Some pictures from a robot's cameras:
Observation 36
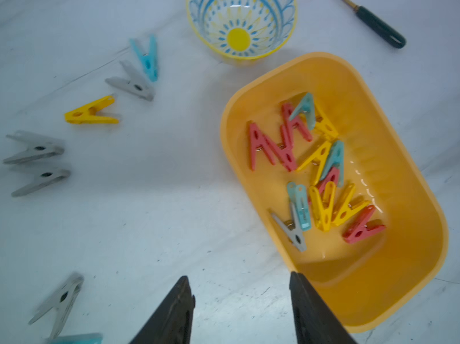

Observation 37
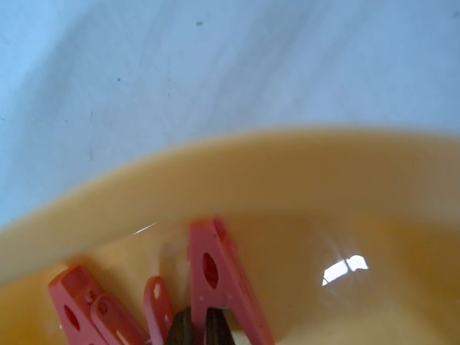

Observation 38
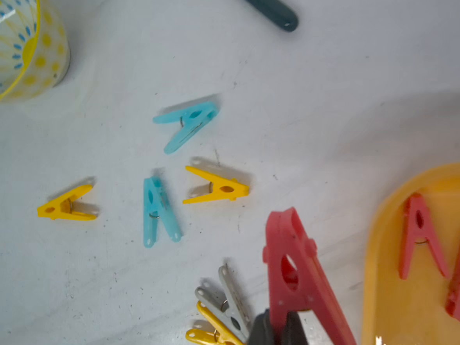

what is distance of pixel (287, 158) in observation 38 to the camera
It's 0.203 m away.
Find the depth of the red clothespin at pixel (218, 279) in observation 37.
0.083 m.
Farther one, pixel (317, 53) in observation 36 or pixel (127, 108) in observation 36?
It would be pixel (127, 108) in observation 36.
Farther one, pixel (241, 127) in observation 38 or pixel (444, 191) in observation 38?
Looks like pixel (241, 127) in observation 38.
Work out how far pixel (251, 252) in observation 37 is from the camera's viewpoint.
I'd say 0.089 m.
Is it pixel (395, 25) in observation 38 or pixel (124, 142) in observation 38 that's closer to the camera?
Pixel (395, 25) in observation 38 is in front.
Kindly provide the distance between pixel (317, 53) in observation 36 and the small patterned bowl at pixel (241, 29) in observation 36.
~0.118 m
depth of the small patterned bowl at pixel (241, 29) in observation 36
Around 0.257 m.
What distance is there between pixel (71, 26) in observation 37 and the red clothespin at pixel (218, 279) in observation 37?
About 0.095 m.
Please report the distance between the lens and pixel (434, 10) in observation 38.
0.165 m or so.
